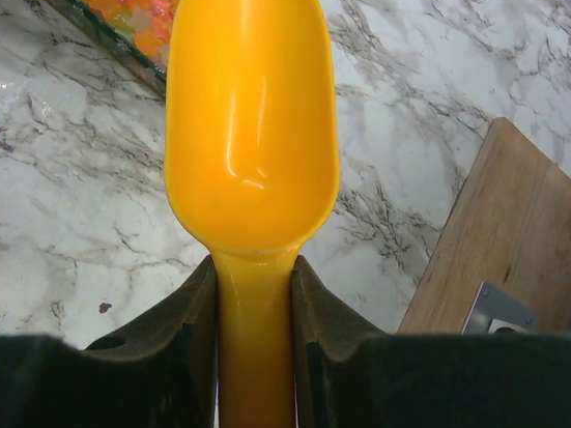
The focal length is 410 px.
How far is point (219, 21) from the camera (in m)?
0.149
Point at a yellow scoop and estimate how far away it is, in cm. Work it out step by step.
Location: (253, 166)
Endpoints: (172, 208), (331, 208)
Apparent size = 331 - 172 = 159 px
Physical size ≈ 5.0 cm
Distance from the camera = focal length × physical size / apparent size = 410 × 5.0 / 159 = 12.9 cm
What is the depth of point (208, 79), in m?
0.144
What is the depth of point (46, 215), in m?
0.299
